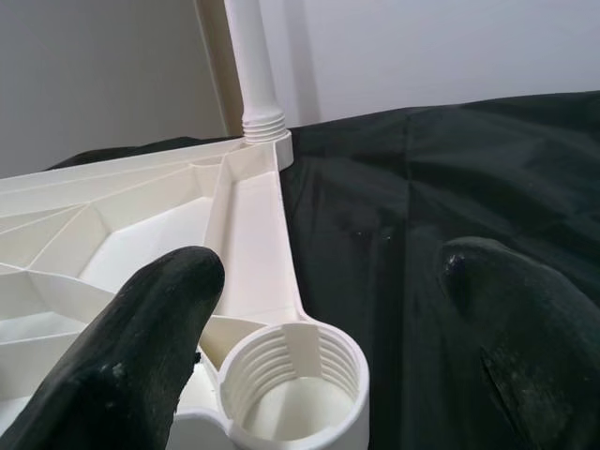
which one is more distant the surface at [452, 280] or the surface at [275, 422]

The surface at [275, 422]

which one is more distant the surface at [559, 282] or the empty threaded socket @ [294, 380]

The empty threaded socket @ [294, 380]

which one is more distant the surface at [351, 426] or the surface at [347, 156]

The surface at [347, 156]

